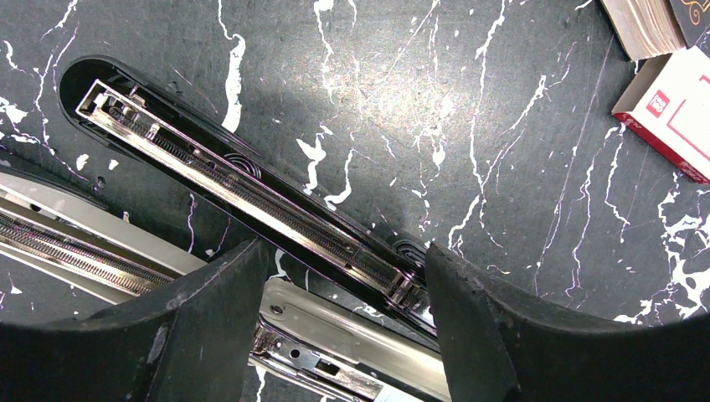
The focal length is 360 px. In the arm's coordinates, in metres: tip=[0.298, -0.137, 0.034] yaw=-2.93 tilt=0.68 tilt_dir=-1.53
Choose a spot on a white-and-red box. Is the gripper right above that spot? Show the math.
White-and-red box: at (661, 108)
Where the gripper would land: (342, 247)
Gap right in the image ≈ 0.146 m
Gap up in the image ≈ 0.058 m
Image right, in the arm's axes = (cos(yaw), sin(yaw)) = (cos(-2.93), sin(-2.93)) = (-0.978, -0.210)
Image up, in the arm's axes = (-sin(yaw), cos(yaw)) = (0.210, -0.978)
Move = gap right * image right + gap up * image up = 0.146 * (-0.978, -0.210) + 0.058 * (0.210, -0.978) = (-0.131, -0.087) m
New position = tip + move = (0.298, -0.137) + (-0.131, -0.087) = (0.167, -0.224) m
Length of the move = sqrt((-0.131)^2 + (-0.087)^2) = 0.157 m
Lined up (within 0.02 m)? 0.157 >= 0.02, so no
